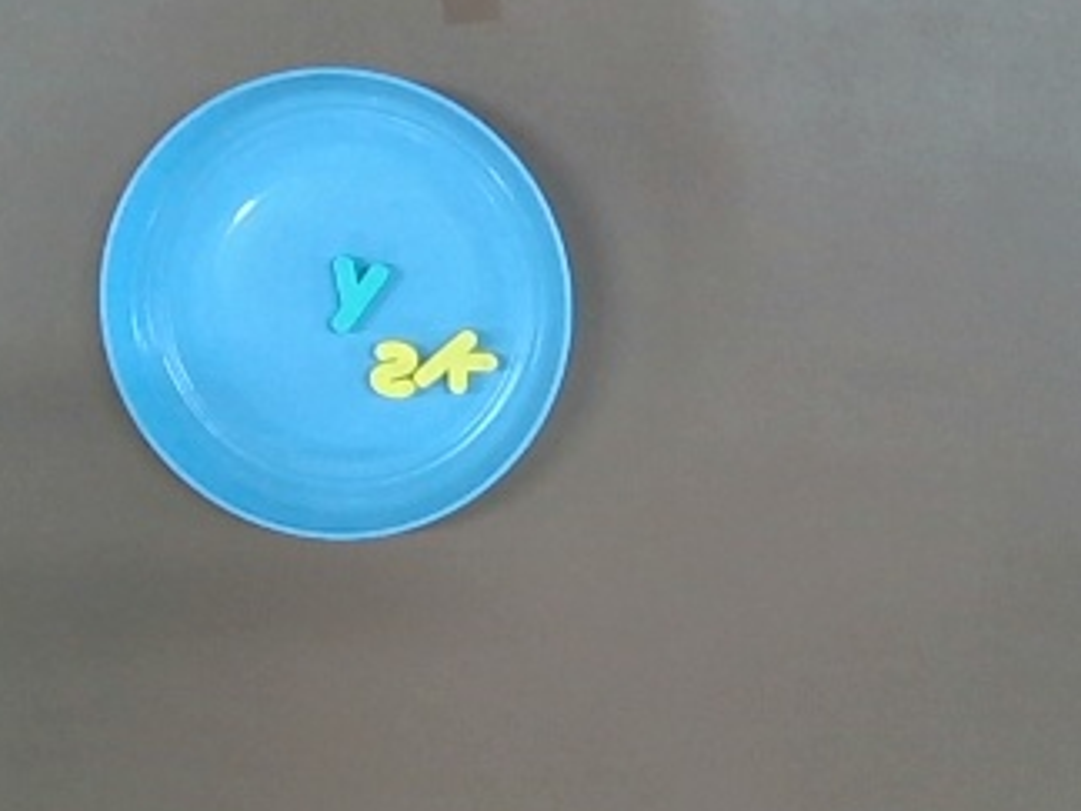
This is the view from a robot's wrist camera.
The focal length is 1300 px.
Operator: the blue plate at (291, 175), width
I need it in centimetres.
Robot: ~19.7 centimetres
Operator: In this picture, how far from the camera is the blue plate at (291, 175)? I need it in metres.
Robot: ~0.550 metres
